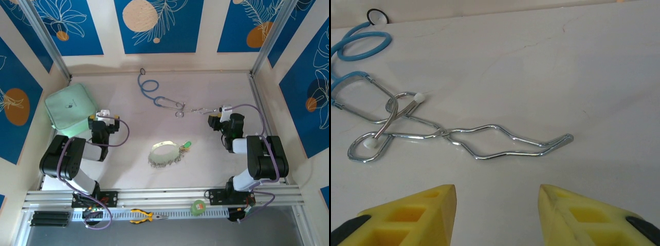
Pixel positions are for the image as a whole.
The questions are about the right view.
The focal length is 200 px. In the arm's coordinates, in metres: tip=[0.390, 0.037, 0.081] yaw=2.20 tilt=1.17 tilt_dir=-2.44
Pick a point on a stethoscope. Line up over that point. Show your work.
Stethoscope: pixel (353, 75)
Spot straight below the gripper: (512, 228)
Gap right in the picture: about -0.235 m
Gap up in the picture: about 0.222 m
Picture right, in the arm's axes = (cos(yaw), sin(yaw)) = (cos(2.20), sin(2.20)) = (-0.589, 0.808)
Picture up, in the arm's axes = (-sin(yaw), cos(yaw)) = (-0.808, -0.589)
Move = gap right * picture right + gap up * picture up = -0.235 * (-0.589, 0.808) + 0.222 * (-0.808, -0.589) = (-0.041, -0.321) m
Goal = tip + move = (0.390, 0.037) + (-0.041, -0.321) = (0.349, -0.284) m
Distance to move = sqrt((-0.041)^2 + (-0.321)^2) = 0.324 m
Already lined up (within 0.02 m)? 0.324 >= 0.02, so no
